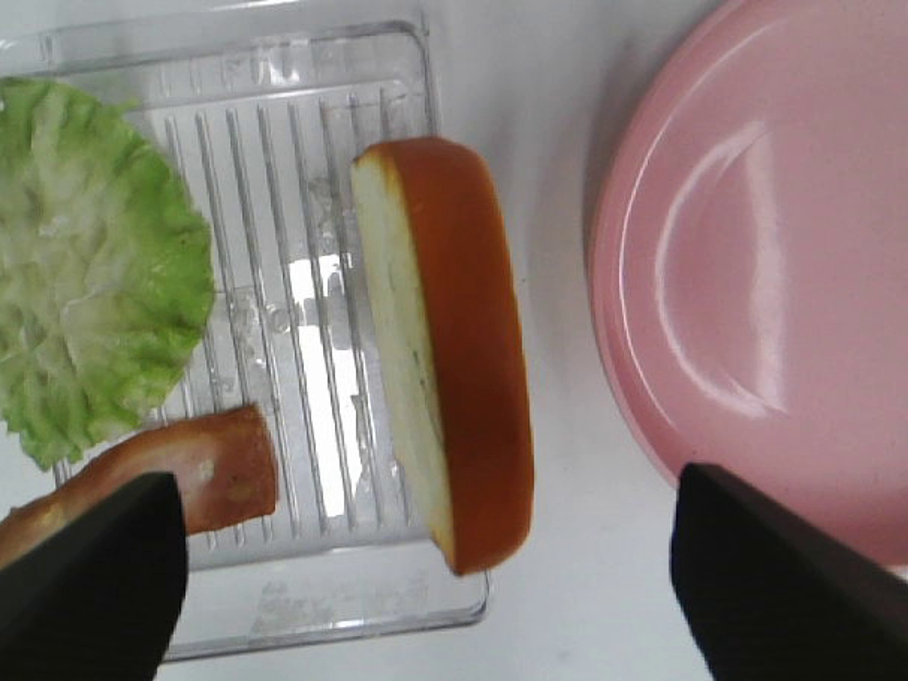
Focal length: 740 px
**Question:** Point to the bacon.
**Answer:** (x=192, y=476)

